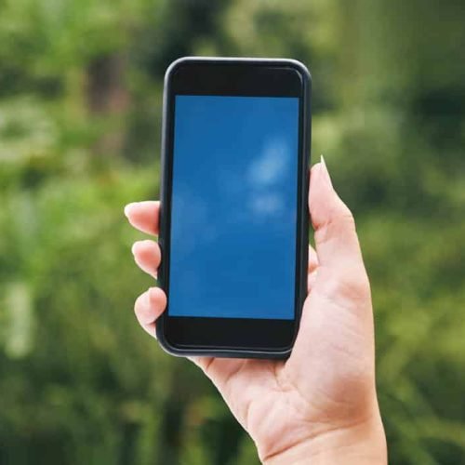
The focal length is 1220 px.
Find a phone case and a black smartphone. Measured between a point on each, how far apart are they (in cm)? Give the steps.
Phone case: at (304, 207), depth ~ 57.4 cm
Black smartphone: at (234, 205), depth ~ 58.4 cm
Offset in the image plane ~ 3.3 cm
Depth offset = 58.4 - 57.4 = 1.0 cm
Total distance = sqrt(offset in the image plane**2 + depth offset**2) = sqrt(3.3**2 + 1.0**2) = 3.4 cm
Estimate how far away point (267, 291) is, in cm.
58.1
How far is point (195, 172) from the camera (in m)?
0.585
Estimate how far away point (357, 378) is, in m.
0.554
